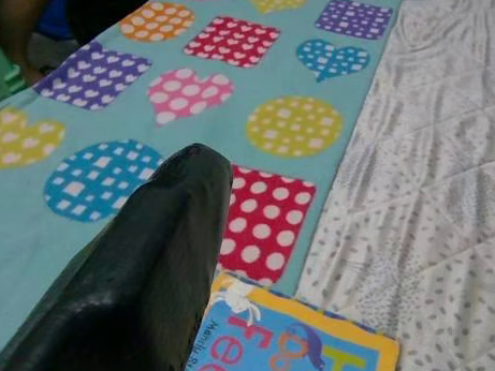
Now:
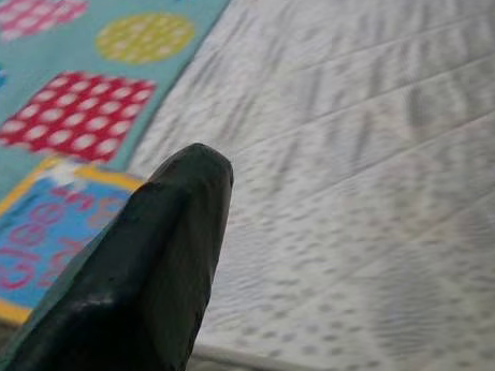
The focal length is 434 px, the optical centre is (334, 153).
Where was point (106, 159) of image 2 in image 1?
[275, 278]
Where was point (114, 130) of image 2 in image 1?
[280, 241]
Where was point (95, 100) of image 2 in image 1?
[254, 201]
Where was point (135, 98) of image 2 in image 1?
[296, 201]
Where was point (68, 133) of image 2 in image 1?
[233, 243]
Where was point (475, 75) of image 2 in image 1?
out of view
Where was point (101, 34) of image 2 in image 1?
[250, 121]
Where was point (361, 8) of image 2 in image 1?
out of view
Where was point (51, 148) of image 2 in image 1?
[219, 261]
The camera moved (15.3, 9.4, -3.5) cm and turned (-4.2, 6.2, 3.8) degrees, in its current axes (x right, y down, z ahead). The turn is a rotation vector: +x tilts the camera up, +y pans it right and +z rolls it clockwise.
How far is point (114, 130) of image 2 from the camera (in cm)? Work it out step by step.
In image 1: (280, 241)
Lens distortion: small
Corrected for the turn = (280, 241) rotated by (4.2, -6.2, -3.8) degrees = (237, 215)
Shift in x = 237 - 114 = 123 px
Pixels from centre = 237 - 334 = -97 px
Depth = (focal length × move right - pixels from centre × move ahead) / shift = (434 × 15.3 - (-97) × (-3.5)) / 123 = (6640.2 - 339.5) / 123 = 6300.7 / 123 = 51.2 cm
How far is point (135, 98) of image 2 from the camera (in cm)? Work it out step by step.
In image 1: (296, 201)
Lens distortion: small
Corrected for the turn = (296, 201) rotated by (4.2, -6.2, -3.8) degrees = (251, 173)
Shift in x = 251 - 135 = 116 px
Pixels from centre = 251 - 334 = -83 px
Depth = (focal length × move right - pixels from centre × move ahead) / shift = (434 × 15.3 - (-83) × (-3.5)) / 116 = (6640.2 - 290.5) / 116 = 6349.7 / 116 = 54.7 cm
